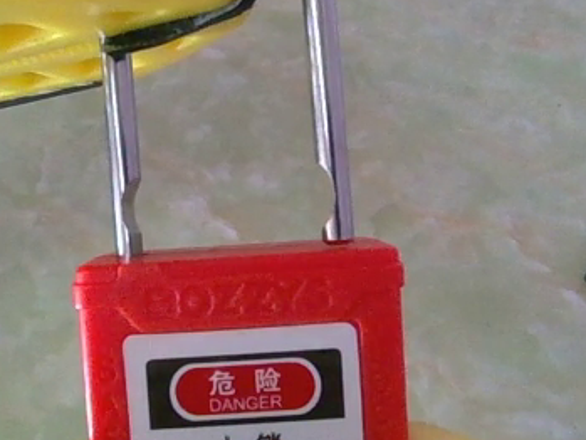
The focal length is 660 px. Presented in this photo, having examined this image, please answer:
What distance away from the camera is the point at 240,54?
37.0 centimetres

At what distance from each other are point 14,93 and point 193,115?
247mm

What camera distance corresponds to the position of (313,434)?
76mm

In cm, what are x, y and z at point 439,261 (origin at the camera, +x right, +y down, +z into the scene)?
(6.2, 1.8, 28.5)

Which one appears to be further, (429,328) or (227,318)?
(429,328)

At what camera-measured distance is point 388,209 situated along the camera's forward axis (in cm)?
30.2

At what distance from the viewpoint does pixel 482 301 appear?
0.893 feet

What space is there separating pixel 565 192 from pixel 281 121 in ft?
0.454

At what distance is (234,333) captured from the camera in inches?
2.95

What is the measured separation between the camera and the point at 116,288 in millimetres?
74

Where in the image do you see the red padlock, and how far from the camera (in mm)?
(244, 434), 75 mm

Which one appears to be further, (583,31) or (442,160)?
(583,31)

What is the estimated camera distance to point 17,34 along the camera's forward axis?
0.253 feet

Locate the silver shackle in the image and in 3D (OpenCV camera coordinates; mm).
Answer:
[323,12], at (4, -26, 83)

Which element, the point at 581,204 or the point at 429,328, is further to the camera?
the point at 581,204

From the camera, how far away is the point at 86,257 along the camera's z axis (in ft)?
1.002

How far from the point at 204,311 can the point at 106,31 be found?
3.6 centimetres

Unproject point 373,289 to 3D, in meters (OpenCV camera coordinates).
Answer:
(0.009, 0.008, 0.076)

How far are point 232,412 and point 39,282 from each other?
25.3 cm
